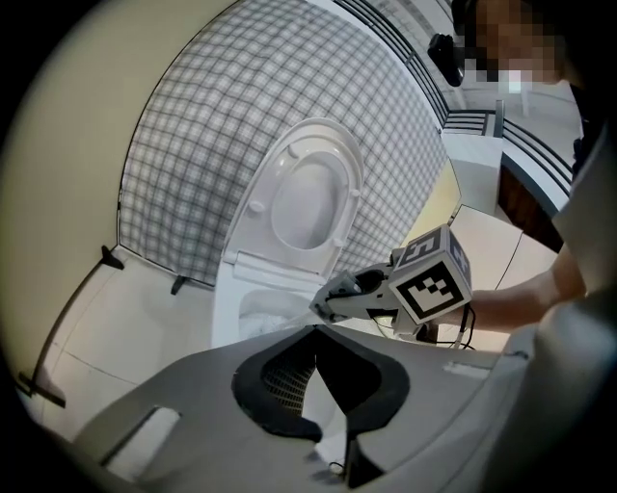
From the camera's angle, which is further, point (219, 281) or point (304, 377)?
point (219, 281)

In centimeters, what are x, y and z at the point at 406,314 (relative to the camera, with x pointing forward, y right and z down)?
(13.8, 10.7, 7.5)

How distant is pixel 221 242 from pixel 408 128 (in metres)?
1.307

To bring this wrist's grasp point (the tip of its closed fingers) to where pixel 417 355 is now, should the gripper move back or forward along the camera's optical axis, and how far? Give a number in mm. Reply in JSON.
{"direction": "back", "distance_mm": 55}

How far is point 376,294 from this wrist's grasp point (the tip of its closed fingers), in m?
0.103

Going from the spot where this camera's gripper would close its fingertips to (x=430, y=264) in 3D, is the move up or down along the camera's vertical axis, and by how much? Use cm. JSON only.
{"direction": "up", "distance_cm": 3.9}

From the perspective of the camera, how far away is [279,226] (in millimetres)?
470

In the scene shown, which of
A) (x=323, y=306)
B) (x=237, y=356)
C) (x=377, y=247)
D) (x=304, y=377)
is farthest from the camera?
(x=377, y=247)

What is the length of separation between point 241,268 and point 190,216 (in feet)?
1.456

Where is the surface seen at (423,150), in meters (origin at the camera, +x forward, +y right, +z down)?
(0.805, 0.843, -0.728)

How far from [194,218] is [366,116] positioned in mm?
987

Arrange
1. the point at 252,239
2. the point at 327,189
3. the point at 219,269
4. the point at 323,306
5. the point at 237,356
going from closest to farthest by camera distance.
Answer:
the point at 237,356 < the point at 323,306 < the point at 219,269 < the point at 252,239 < the point at 327,189

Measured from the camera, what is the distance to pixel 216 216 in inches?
23.30

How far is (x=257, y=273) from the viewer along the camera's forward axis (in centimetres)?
40.6

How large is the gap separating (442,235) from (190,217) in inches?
32.32

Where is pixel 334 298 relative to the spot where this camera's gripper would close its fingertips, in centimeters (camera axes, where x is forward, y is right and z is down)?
(11.1, 2.9, 2.8)

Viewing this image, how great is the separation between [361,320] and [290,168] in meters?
1.355

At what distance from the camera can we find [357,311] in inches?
7.43

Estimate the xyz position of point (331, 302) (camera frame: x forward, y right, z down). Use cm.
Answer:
(22.2, 3.2, 8.8)

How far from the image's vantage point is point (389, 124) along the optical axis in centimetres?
63.2

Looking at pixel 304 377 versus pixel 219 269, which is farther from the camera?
pixel 219 269

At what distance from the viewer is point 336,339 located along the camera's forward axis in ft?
0.272

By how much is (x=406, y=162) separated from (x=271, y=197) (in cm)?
97.1

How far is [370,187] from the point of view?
785mm

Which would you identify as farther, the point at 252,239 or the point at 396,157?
the point at 396,157

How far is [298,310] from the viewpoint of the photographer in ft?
1.529

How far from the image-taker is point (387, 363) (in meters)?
0.052
